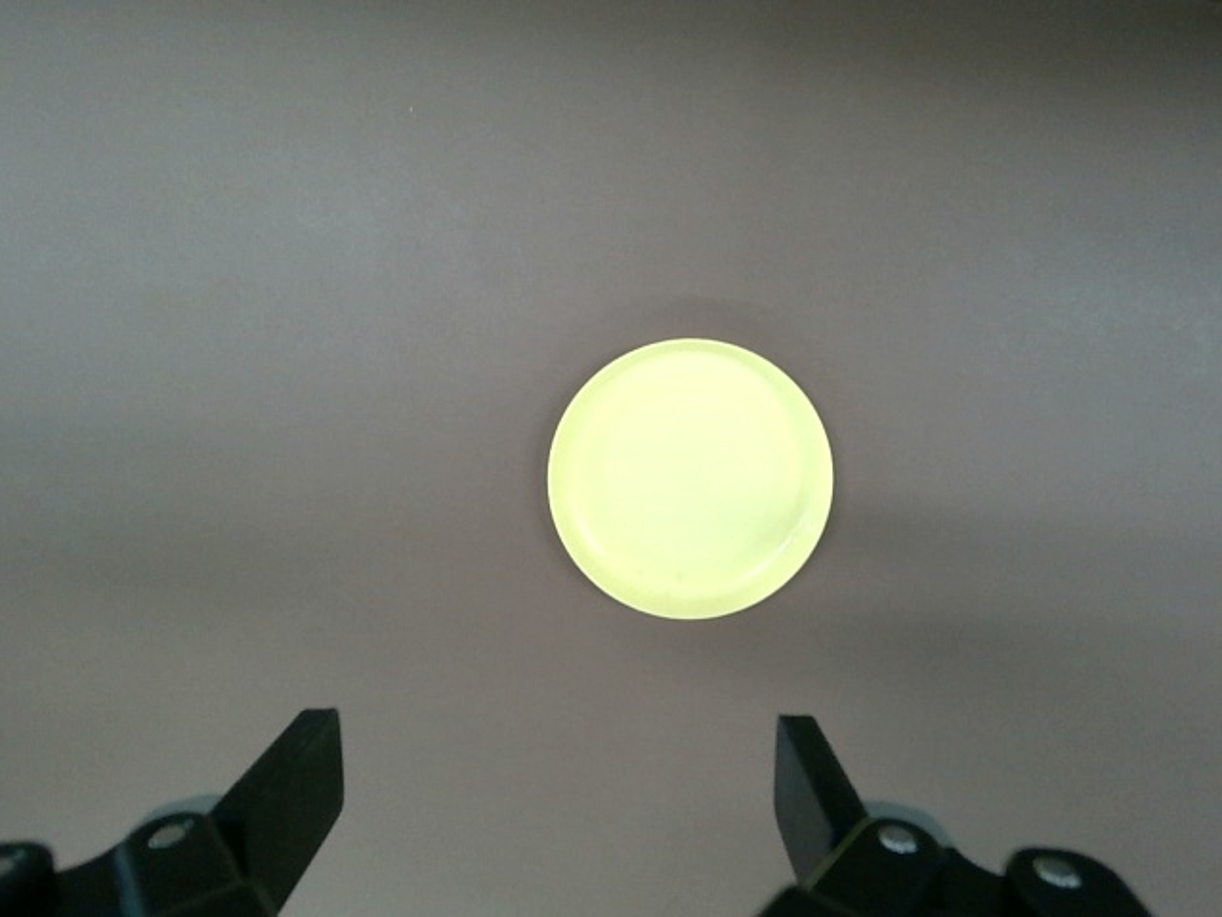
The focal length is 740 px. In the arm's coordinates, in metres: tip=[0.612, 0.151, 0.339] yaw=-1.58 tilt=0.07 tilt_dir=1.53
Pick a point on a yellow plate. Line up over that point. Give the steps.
Yellow plate: pixel (690, 463)
Going straight down, the gripper lands at: (629, 493)
Gap right in the image: about 0.041 m
Gap up in the image: about 0.020 m
Image right, in the arm's axes = (cos(yaw), sin(yaw)) = (cos(-1.58), sin(-1.58)) = (-0.009, -1.000)
Image up, in the arm's axes = (-sin(yaw), cos(yaw)) = (1.000, -0.009)
Move = gap right * image right + gap up * image up = 0.041 * (-0.009, -1.000) + 0.020 * (1.000, -0.009) = (0.020, -0.041) m
Target = tip + move = (0.612, 0.151) + (0.020, -0.041) = (0.632, 0.110) m
Length of the move = sqrt(0.020^2 + (-0.041)^2) = 0.046 m
Already lined up (within 0.02 m)? 0.046 >= 0.02, so no
